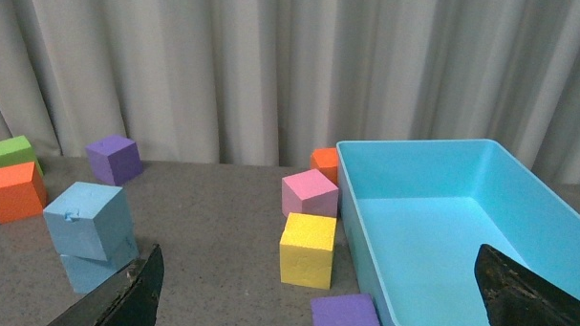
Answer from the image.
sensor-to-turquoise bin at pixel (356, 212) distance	0.409 meters
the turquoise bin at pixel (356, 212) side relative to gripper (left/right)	right
